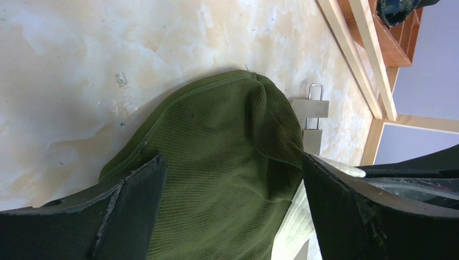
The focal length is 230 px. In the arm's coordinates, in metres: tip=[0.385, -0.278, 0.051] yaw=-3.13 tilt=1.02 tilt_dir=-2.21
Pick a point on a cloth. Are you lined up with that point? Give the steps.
Cloth: pixel (222, 128)
Where the gripper would land, going straight down: (204, 152)
Offset right in the image ≈ 0.016 m
Offset up in the image ≈ 0.017 m
Image right, in the arm's axes = (cos(yaw), sin(yaw)) = (cos(-3.13), sin(-3.13)) = (-1.000, -0.012)
Image up, in the arm's axes = (-sin(yaw), cos(yaw)) = (0.012, -1.000)
Move = offset right × image right + offset up × image up = 0.016 × (-1.000, -0.012) + 0.017 × (0.012, -1.000) = (-0.016, -0.017) m
Target = tip + move = (0.385, -0.278) + (-0.016, -0.017) = (0.369, -0.295) m
Distance to move = √((-0.016)² + (-0.017)²) = 0.023 m
Lined up (within 0.02 m)? 0.023 ≥ 0.02, so no
